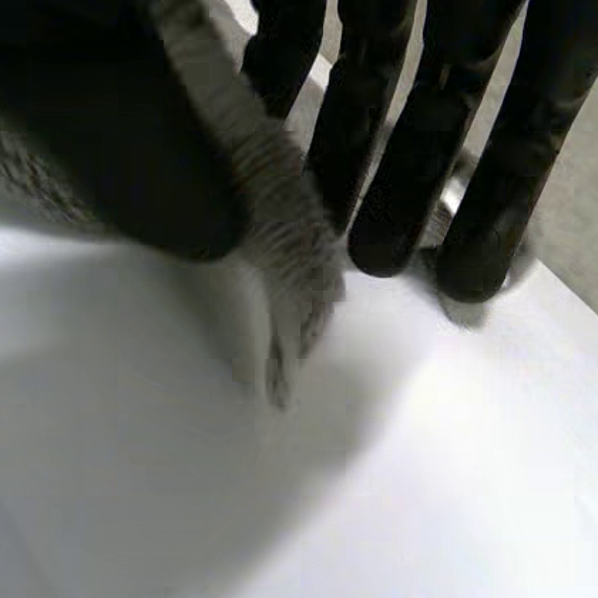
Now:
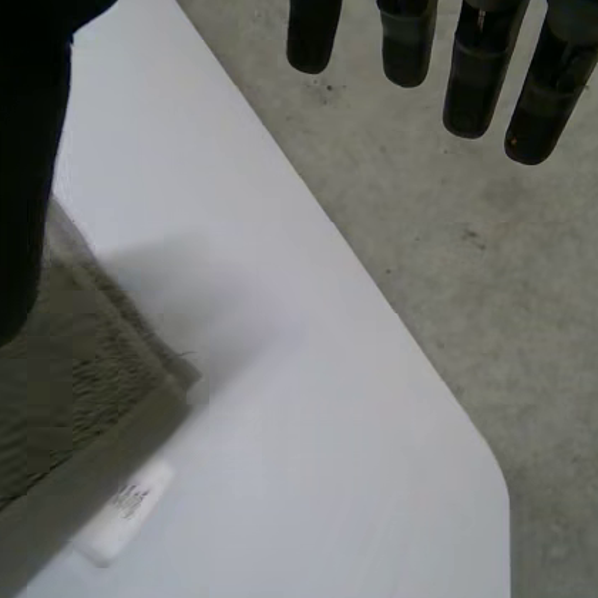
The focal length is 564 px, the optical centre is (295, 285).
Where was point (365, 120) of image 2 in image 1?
[591, 174]
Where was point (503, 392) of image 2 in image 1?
out of view
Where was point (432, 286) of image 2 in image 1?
out of view
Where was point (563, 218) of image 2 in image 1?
out of view
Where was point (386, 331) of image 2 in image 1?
out of view
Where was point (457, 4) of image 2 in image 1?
out of view
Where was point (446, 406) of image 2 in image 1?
out of view
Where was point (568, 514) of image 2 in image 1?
out of view
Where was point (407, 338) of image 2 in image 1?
out of view
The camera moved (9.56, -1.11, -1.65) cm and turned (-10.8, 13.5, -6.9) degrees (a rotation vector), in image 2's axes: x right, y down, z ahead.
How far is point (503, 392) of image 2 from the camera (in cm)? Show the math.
Match in image 1: out of view, so can't triangulate
Depth by eye ≈ 58.2 cm
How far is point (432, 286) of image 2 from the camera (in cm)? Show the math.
Match in image 1: out of view, so can't triangulate
Depth by eye ≈ 57.8 cm
